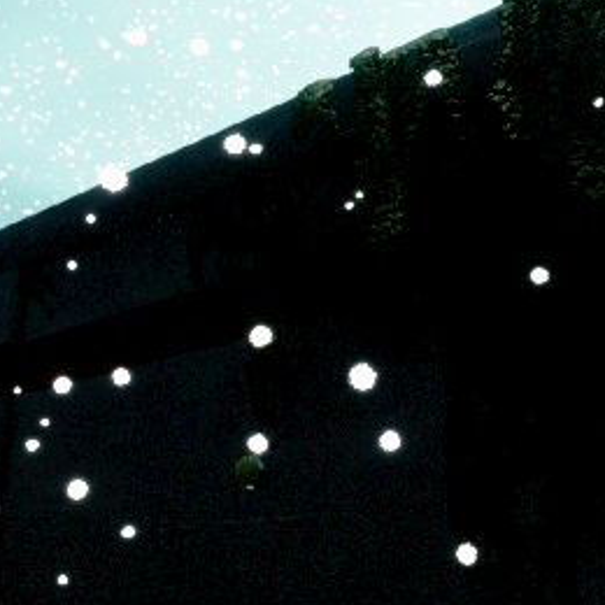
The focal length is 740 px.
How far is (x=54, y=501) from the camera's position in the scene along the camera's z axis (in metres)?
12.1

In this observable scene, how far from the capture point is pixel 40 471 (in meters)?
12.5

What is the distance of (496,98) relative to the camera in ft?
29.7

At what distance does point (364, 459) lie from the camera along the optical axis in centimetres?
904

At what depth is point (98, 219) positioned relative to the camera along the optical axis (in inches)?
516

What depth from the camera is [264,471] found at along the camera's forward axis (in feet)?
32.0
